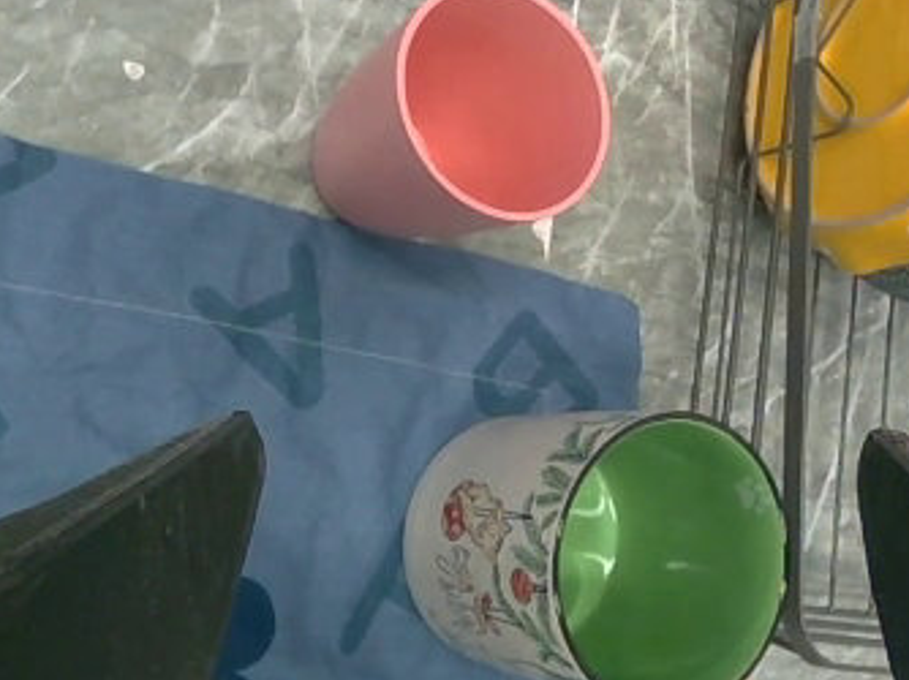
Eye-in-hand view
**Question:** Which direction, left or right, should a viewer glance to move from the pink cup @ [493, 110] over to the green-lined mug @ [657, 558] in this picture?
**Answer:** right

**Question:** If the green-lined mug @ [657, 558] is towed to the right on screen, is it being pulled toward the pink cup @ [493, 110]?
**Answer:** no

